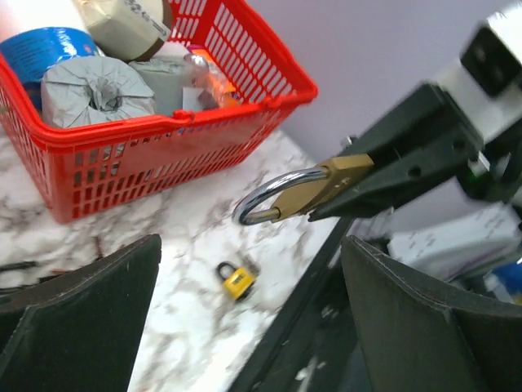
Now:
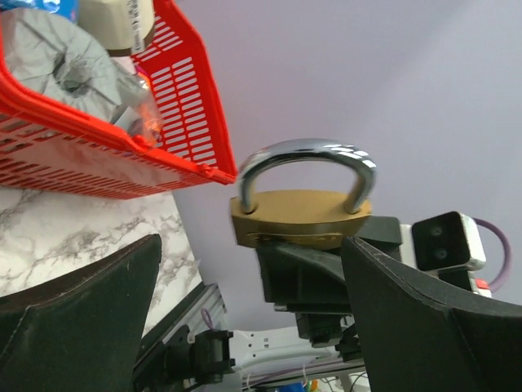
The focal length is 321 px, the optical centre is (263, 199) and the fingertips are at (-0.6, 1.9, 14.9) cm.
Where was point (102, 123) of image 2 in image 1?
[138, 120]
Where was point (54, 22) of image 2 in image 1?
[68, 66]
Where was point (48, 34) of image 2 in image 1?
[69, 78]
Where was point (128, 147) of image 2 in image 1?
[173, 125]
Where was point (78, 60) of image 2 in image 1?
[100, 82]
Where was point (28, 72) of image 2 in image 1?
[72, 115]
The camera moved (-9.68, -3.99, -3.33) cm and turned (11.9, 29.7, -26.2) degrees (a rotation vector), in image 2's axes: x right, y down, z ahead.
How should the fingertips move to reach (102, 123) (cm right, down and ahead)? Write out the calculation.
Match in image 1: (138, 120)
Lens distortion: small
With the camera's turn undone = (138, 120) rotated by (-11.9, -29.7, 26.2) degrees = (-46, 62)
Parallax in x = -46 − 102 = -148 px
Pixels from centre = -46 − 263 = -309 px
Depth = (focal length × move right − pixels from centre × move ahead) ÷ parallax = (321 × (-9.68) − (-309) × (-3.33)) ÷ (-148) = (-3107.28 − 1028.97) ÷ (-148) = -4136.25 ÷ (-148) = 27.9 cm
Right of the camera ≈ -14.1 cm
Down from the camera ≈ -6.7 cm
Offset = (right, down, depth) − fingertips = (-14.1, -6.7, 27.9) − (-0.6, 1.9, 14.9) = (-13.5, -8.6, 13.0) cm
Is that point where the fingertips would close? no
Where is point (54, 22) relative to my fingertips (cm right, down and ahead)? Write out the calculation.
Match in image 1: (68, 66)
Lens distortion: small
With the camera's turn undone = (68, 66) rotated by (-11.9, -29.7, 26.2) degrees = (-112, -58)
Parallax in x = -112 − 54 = -166 px
Pixels from centre = -112 − 263 = -375 px
Depth = (focal length × move right − pixels from centre × move ahead) ÷ parallax = (321 × (-9.68) − (-375) × (-3.33)) ÷ (-166) = (-3107.28 − 1248.75) ÷ (-166) = -4356.03 ÷ (-166) = 26.2 cm
Right of the camera ≈ -17.3 cm
Down from the camera ≈ -14.7 cm
Offset = (right, down, depth) − fingertips = (-17.3, -14.7, 26.2) − (-0.6, 1.9, 14.9) = (-16.7, -16.6, 11.3) cm
Is that point where the fingertips would close? no
